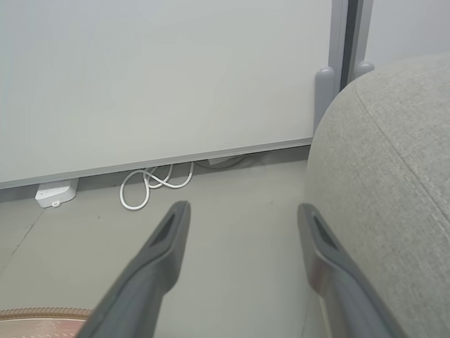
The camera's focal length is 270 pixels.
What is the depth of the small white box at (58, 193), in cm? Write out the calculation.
Physical size: about 10.3 cm
Opposite edges: (35, 196), (76, 191)
Size in the image = sqrt((76 - 35)^2 + (196 - 191)^2) = 41 px
Distance = focal length * physical size / size in the image = 270 * 10.3 / 41 = 67.8 cm
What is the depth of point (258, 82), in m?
0.562
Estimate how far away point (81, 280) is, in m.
0.542
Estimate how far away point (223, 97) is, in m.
0.579
